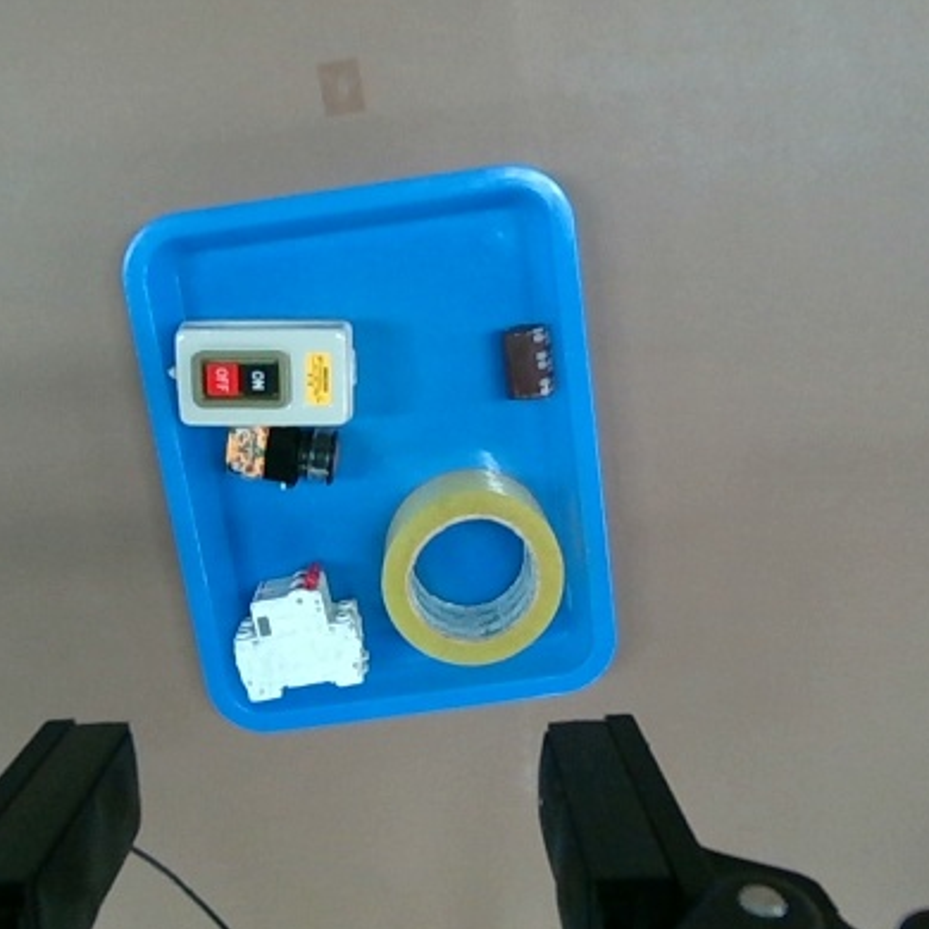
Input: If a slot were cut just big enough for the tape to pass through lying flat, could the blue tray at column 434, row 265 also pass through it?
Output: no
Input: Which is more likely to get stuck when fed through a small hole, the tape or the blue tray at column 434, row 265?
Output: the blue tray
